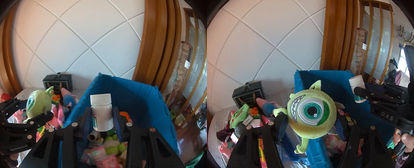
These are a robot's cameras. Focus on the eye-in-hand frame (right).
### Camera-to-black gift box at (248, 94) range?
467 millimetres

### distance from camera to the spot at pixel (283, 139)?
376 millimetres

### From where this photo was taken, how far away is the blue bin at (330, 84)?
596 millimetres

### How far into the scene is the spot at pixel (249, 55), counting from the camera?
443 millimetres

